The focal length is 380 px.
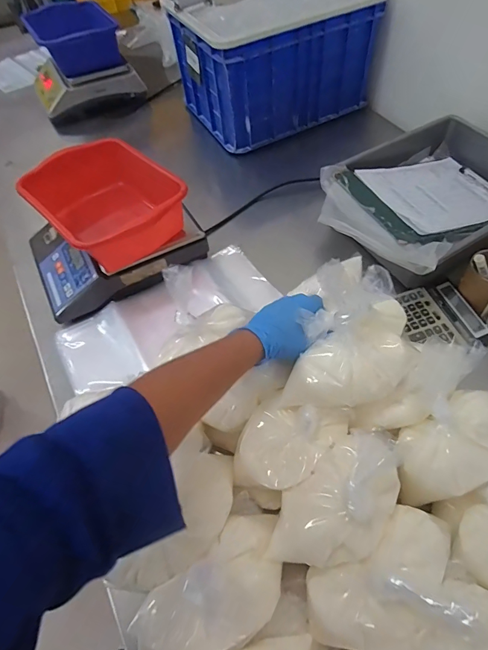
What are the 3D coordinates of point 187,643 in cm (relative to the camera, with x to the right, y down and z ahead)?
(-5.2, 30.3, 37.3)

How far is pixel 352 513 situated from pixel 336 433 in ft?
0.349

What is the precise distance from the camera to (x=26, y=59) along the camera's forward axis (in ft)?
4.575

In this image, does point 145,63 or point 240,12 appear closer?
point 240,12

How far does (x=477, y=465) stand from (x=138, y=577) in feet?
1.324

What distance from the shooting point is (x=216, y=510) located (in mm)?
441

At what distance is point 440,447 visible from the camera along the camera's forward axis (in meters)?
0.442

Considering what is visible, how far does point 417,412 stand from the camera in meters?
0.487

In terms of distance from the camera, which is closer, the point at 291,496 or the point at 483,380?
the point at 291,496

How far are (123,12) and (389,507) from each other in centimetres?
218.6

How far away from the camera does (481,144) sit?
0.833m

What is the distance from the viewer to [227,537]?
429mm

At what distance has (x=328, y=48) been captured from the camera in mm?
892

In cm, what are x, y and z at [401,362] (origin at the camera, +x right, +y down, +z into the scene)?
(20.4, 4.8, 47.1)

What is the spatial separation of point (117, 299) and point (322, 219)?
1.399 ft

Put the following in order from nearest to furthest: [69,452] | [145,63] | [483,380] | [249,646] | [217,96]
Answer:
[69,452], [249,646], [483,380], [217,96], [145,63]

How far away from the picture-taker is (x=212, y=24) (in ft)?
2.807

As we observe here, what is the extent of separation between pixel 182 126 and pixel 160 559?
1.285 m

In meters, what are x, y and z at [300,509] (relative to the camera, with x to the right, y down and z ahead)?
(0.065, 0.210, 0.430)

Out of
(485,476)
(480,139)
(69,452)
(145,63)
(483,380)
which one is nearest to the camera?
(69,452)

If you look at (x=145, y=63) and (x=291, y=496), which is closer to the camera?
(x=291, y=496)

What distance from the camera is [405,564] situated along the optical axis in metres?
0.386

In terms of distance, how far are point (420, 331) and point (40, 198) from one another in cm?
74.5
